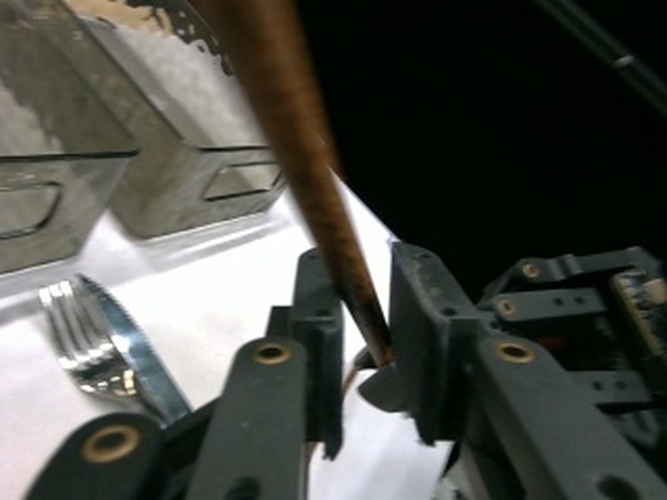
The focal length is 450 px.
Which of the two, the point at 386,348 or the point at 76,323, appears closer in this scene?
the point at 386,348

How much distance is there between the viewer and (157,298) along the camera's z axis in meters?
0.26

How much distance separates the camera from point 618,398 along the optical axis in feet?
0.46

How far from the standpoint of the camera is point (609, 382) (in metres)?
0.14

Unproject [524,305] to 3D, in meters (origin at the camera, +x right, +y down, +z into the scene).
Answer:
(0.065, 0.019, 0.154)

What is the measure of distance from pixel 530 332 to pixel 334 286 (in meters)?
0.10

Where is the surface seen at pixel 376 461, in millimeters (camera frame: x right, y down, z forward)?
(26, 131, 280)

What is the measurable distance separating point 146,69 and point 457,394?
444 millimetres

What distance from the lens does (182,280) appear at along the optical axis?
0.918ft

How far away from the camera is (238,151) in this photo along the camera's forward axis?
0.895 feet

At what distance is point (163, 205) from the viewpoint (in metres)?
0.26

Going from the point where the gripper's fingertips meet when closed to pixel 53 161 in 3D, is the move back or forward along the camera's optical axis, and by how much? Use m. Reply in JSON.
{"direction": "forward", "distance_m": 0.059}

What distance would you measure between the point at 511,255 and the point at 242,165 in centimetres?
94.7

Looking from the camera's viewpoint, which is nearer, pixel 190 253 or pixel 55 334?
pixel 55 334

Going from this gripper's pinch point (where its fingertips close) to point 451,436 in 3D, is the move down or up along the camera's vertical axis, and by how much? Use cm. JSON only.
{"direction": "down", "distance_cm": 2.6}

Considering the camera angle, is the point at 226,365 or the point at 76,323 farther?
the point at 226,365

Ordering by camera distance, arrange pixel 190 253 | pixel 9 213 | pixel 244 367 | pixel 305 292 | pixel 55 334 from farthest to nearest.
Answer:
pixel 190 253
pixel 9 213
pixel 55 334
pixel 305 292
pixel 244 367

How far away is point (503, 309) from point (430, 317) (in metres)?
0.08

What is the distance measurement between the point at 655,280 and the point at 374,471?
0.19 meters

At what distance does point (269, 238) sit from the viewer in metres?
0.37

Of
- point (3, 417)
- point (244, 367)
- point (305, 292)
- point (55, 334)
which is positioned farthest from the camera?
point (55, 334)

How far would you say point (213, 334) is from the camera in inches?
10.51

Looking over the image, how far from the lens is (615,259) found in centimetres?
17.4

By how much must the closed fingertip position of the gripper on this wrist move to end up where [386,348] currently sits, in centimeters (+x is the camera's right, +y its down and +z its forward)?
(0.6, 1.8, 0.4)

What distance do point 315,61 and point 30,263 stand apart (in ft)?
3.57

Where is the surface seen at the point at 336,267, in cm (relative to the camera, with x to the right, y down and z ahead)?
(0.0, 0.3, 8.3)

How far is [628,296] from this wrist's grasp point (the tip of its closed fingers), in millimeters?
109
